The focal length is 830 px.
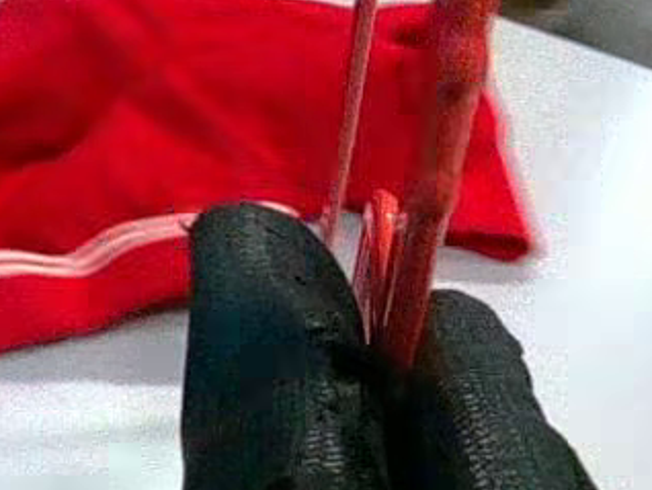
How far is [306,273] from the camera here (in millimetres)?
79

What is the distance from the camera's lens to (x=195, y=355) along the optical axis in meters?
0.07

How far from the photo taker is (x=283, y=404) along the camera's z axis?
6.3 centimetres

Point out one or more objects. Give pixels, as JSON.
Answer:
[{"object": "red wire", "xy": [460, 60]}]

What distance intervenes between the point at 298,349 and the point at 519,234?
0.34m

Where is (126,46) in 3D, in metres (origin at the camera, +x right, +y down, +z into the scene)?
(-0.085, -0.084, 0.353)

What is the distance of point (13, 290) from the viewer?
0.29m

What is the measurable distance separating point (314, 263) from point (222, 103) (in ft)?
0.94

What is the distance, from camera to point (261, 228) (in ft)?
0.28

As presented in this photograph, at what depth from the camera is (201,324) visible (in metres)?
0.08

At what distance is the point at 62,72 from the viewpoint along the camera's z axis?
1.145 feet

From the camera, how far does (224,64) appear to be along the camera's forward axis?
358 millimetres

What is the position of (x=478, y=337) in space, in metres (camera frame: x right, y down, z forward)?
(0.014, 0.008, 0.077)

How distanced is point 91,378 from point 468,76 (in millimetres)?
251
